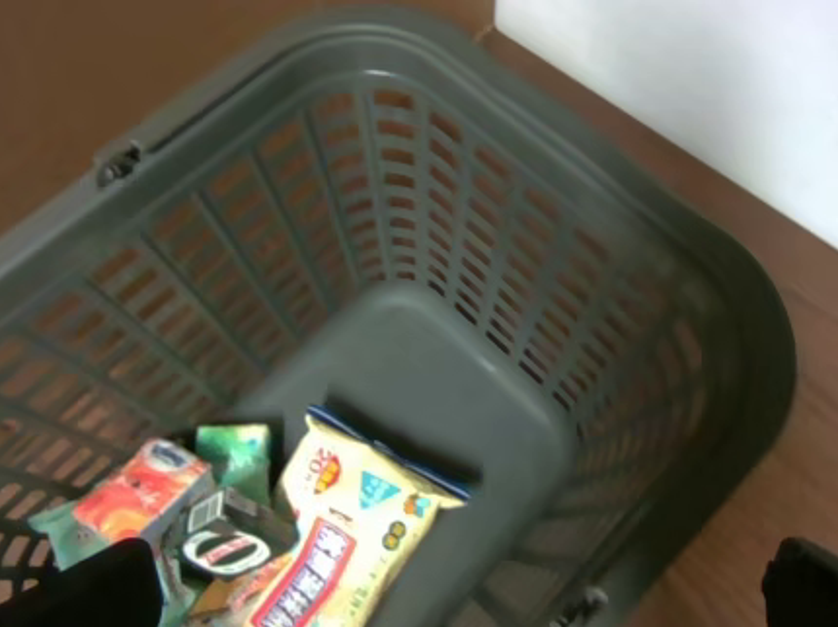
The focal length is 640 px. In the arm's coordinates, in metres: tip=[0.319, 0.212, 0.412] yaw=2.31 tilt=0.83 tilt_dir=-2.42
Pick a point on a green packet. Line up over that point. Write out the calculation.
Green packet: pixel (244, 452)
Spot straight below the gripper: (441, 594)
Offset right in the image: about -0.145 m
Offset up in the image: about 0.096 m
Image right, in the arm's axes = (cos(yaw), sin(yaw)) = (cos(2.31), sin(2.31)) = (-0.674, 0.739)
Image up, in the arm's axes = (-sin(yaw), cos(yaw)) = (-0.739, -0.674)
Move = offset right * image right + offset up * image up = -0.145 * (-0.674, 0.739) + 0.096 * (-0.739, -0.674) = (0.027, -0.172) m
Goal = tip + move = (0.319, 0.212) + (0.027, -0.172) = (0.346, 0.040) m
Length of the move = sqrt(0.027^2 + (-0.172)^2) = 0.174 m
Lined up to begin with (within 0.02 m)? 0.174 >= 0.02, so no
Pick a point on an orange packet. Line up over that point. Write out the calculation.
Orange packet: pixel (139, 485)
Spot straight below the gripper: (441, 594)
Offset right in the image: about -0.201 m
Offset up in the image: about 0.066 m
Image right, in the arm's axes = (cos(yaw), sin(yaw)) = (cos(2.31), sin(2.31)) = (-0.674, 0.739)
Image up, in the arm's axes = (-sin(yaw), cos(yaw)) = (-0.739, -0.674)
Move = offset right * image right + offset up * image up = -0.201 * (-0.674, 0.739) + 0.066 * (-0.739, -0.674) = (0.087, -0.193) m
Goal = tip + move = (0.319, 0.212) + (0.087, -0.193) = (0.406, 0.019) m
Length of the move = sqrt(0.087^2 + (-0.193)^2) = 0.212 m
Lined up to begin with (within 0.02 m)? 0.212 >= 0.02, so no
